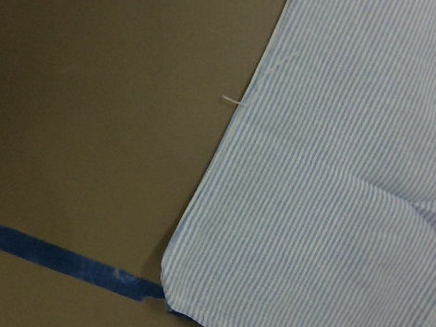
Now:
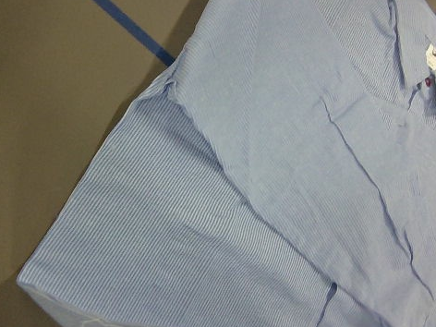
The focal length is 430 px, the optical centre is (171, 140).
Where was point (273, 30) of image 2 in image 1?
out of view
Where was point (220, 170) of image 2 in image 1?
out of view
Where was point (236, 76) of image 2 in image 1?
out of view
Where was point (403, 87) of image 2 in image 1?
out of view
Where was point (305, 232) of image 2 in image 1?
out of view
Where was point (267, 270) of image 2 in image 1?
out of view
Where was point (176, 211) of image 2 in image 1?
out of view
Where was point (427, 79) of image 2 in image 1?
out of view
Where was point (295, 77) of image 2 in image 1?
out of view
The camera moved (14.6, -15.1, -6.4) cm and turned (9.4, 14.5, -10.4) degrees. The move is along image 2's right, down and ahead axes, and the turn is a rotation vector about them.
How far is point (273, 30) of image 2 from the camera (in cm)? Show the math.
Match in image 1: out of view, so can't triangulate
Depth: about 41.6 cm
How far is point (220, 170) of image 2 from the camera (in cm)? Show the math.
Match in image 1: out of view, so can't triangulate
Depth: about 37.8 cm
